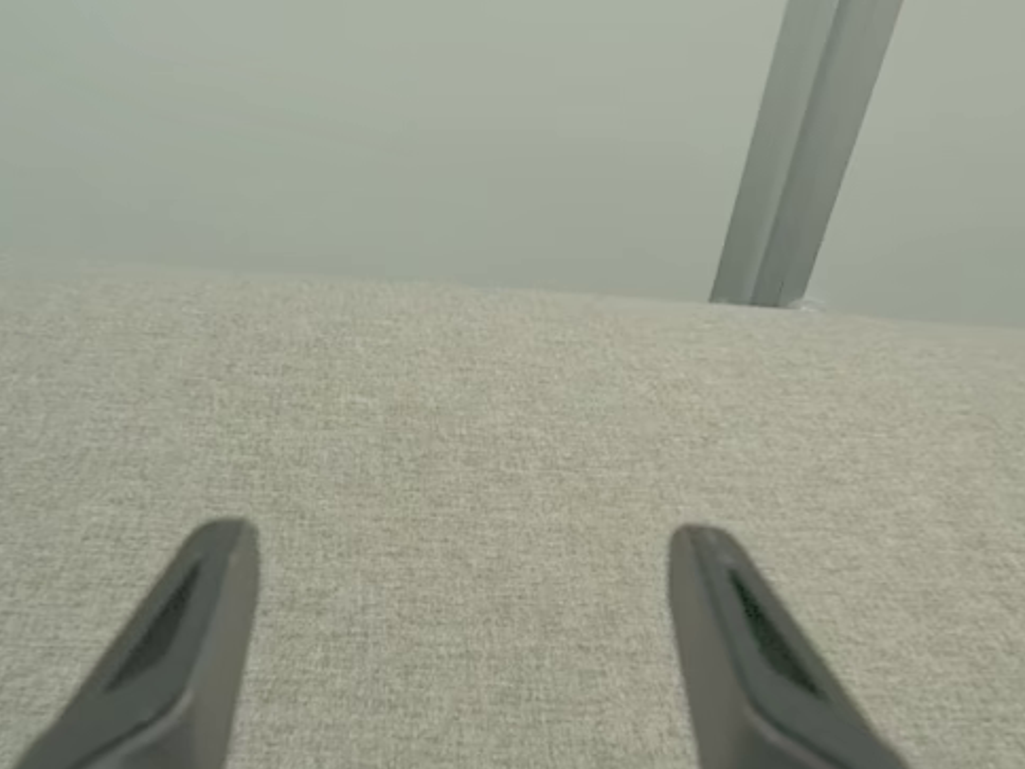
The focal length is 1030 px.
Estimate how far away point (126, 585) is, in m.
0.25
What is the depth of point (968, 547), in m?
0.28
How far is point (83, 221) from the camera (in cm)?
70.4
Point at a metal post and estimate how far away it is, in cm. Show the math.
Position in the image: (829, 60)
Edges: (782, 19), (884, 48)
Apparent span = √((884 − 782)² + (48 − 19)²) = 106 px
Physical span ≈ 7.0 cm
Distance from the camera = focal length × physical span ÷ apparent span = 1030 × 7.0 ÷ 106 = 68.0 cm
